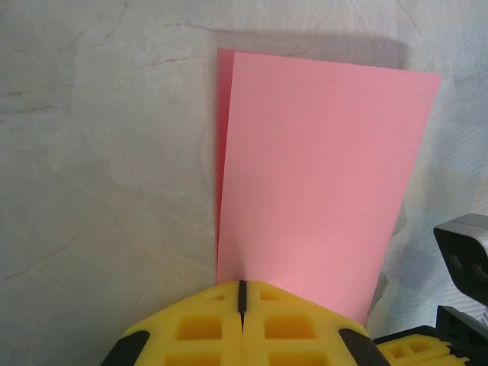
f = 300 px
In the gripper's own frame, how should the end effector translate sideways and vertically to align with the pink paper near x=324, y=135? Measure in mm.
25mm to the right and 45mm up
